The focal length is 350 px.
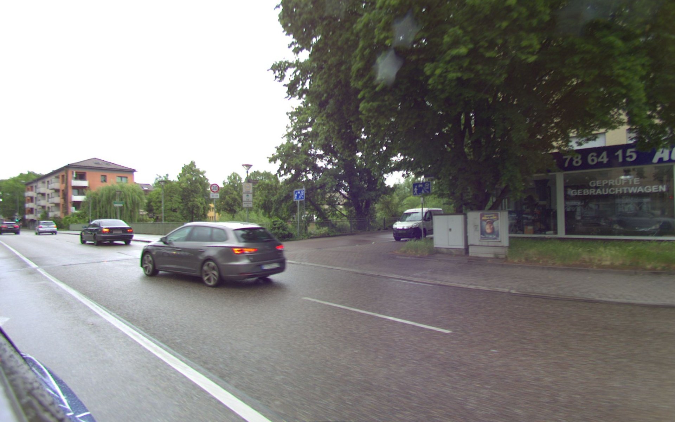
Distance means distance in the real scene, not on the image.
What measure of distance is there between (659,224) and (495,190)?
9317mm

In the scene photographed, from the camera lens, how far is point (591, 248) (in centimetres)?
1120

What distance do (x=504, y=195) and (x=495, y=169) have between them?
1572 millimetres

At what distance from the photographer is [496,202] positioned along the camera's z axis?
12908mm

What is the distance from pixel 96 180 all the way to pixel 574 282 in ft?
263

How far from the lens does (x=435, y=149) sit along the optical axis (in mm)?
10772

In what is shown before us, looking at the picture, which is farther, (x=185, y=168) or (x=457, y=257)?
(x=185, y=168)

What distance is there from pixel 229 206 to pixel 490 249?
7274cm

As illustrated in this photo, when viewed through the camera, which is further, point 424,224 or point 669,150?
point 424,224

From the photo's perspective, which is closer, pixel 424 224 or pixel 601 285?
pixel 601 285

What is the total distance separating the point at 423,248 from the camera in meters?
12.7

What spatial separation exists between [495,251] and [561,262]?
1826 mm

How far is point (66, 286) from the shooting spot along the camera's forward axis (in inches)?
307

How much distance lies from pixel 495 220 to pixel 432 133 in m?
3.50

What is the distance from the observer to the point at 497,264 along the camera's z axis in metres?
10.3

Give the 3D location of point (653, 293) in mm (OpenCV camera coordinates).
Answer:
(6377, 1607, 6972)

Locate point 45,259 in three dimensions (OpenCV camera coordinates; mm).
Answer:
(-10869, 1837, 13290)

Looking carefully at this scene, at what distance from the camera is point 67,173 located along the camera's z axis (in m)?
65.7

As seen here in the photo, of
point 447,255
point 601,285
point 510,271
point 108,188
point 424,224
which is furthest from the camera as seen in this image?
point 108,188

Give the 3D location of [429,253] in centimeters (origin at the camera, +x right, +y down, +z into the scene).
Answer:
(336, 148, 1217)

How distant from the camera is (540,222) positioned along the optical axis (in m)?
18.1

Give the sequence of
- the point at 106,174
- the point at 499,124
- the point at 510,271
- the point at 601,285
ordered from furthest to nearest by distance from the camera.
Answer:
the point at 106,174, the point at 499,124, the point at 510,271, the point at 601,285

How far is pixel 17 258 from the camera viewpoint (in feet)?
45.5
